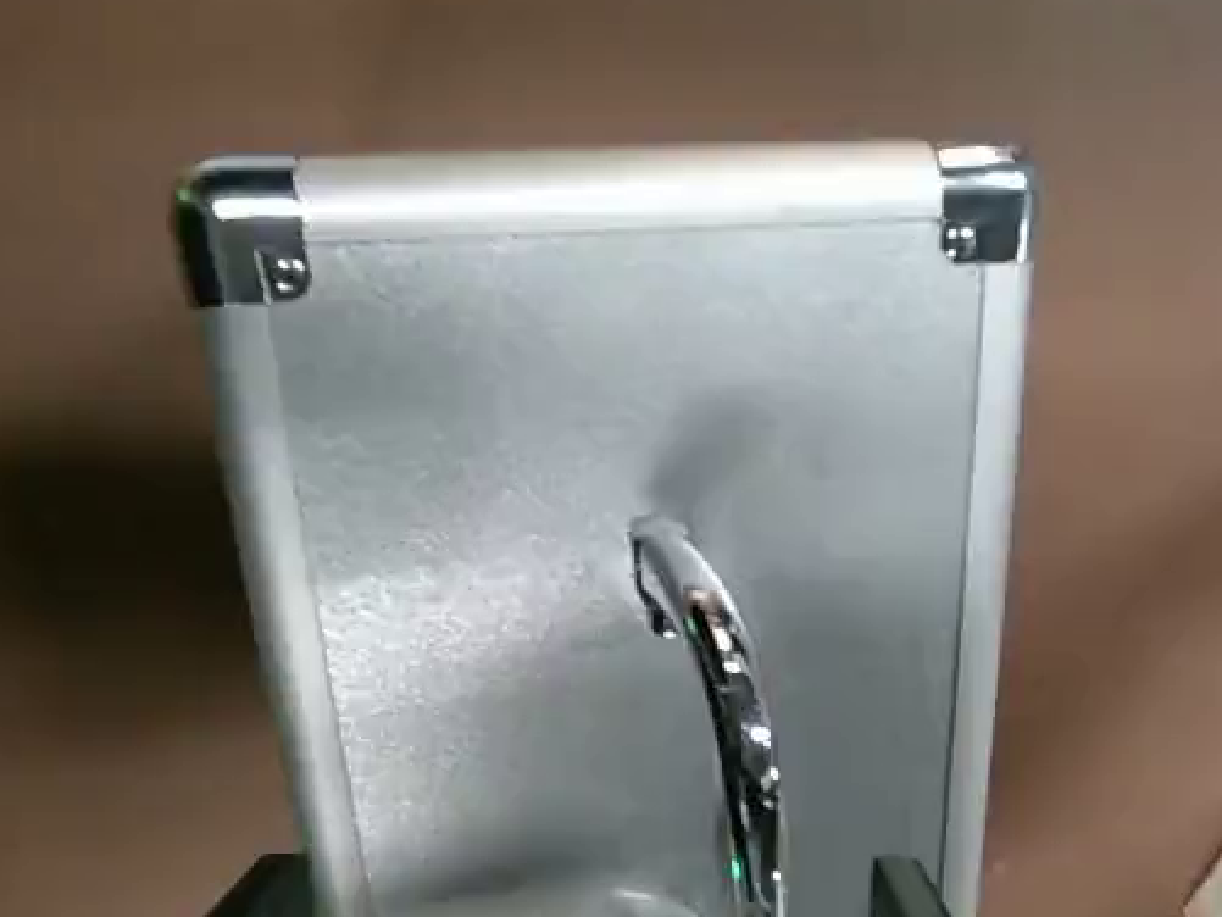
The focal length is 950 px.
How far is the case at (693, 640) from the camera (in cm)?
19.4
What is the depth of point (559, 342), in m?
0.169
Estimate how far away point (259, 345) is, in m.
0.159
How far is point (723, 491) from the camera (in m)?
0.182
